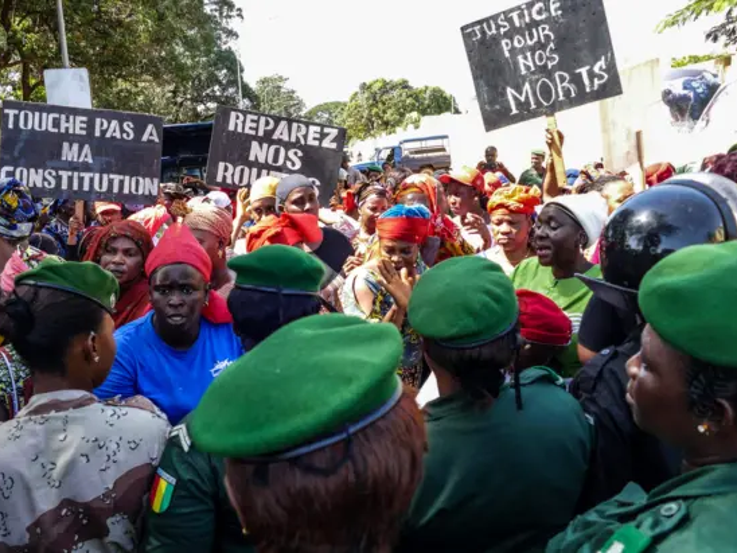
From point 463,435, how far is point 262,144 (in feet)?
14.7

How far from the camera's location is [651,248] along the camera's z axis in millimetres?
2030

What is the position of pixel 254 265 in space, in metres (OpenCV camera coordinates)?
(-0.38, -0.04, 2.48)

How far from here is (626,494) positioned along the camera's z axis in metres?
1.60

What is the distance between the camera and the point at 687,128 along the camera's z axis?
1101 centimetres

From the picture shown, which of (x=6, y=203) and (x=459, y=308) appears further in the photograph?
(x=6, y=203)

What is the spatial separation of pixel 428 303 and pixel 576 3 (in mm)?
4410

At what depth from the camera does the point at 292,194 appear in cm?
536

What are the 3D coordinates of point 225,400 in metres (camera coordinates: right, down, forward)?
(-0.23, 0.20, 1.21)

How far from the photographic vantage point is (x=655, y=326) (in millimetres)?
1335

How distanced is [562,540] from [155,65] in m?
25.5

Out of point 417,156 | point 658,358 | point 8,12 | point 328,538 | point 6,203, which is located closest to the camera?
point 328,538

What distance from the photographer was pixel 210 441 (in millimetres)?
1170

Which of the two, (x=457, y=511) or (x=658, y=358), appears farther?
(x=457, y=511)

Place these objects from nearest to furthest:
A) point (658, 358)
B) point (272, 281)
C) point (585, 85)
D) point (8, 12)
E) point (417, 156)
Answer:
point (658, 358) < point (272, 281) < point (585, 85) < point (8, 12) < point (417, 156)

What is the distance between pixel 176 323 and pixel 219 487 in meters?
1.18

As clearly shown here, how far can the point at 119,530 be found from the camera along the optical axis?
194 cm

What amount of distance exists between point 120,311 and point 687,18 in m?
15.6

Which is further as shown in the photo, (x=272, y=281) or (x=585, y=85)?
(x=585, y=85)

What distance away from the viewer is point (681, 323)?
4.25 feet

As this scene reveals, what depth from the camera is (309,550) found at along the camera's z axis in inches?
46.0

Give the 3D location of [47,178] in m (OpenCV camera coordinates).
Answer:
(-2.55, -0.78, 5.85)

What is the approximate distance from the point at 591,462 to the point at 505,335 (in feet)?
1.41
